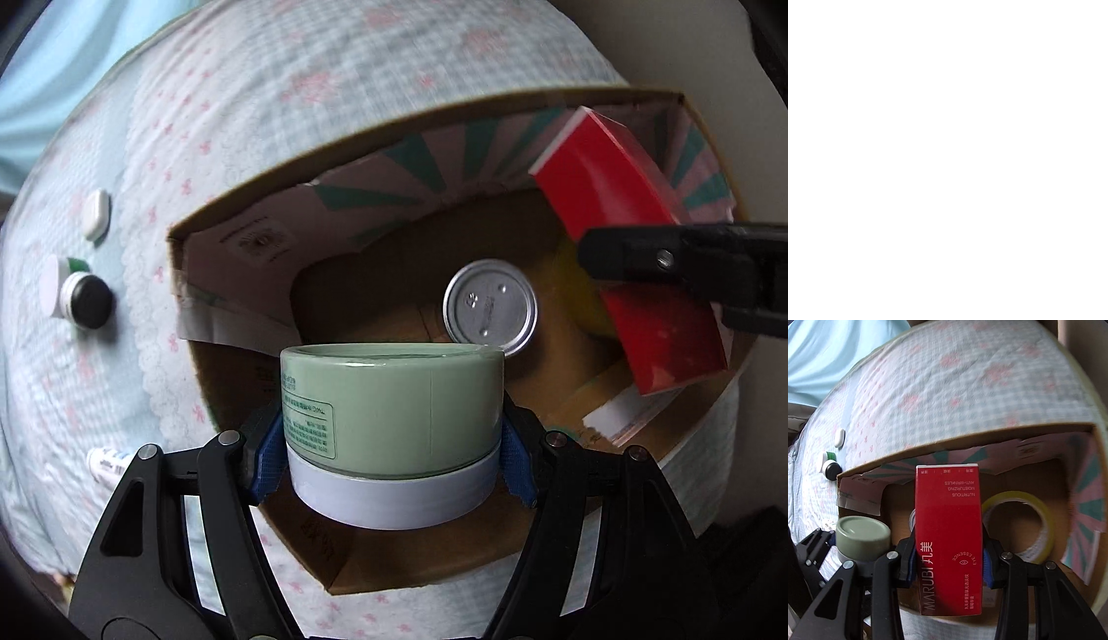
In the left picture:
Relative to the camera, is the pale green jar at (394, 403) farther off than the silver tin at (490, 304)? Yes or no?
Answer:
no
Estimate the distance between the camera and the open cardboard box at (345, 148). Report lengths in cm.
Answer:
10 centimetres
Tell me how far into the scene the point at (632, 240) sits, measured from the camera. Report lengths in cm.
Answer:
7 centimetres
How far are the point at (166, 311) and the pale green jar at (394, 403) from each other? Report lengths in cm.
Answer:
24 centimetres
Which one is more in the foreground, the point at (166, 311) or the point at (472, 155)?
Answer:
the point at (472, 155)
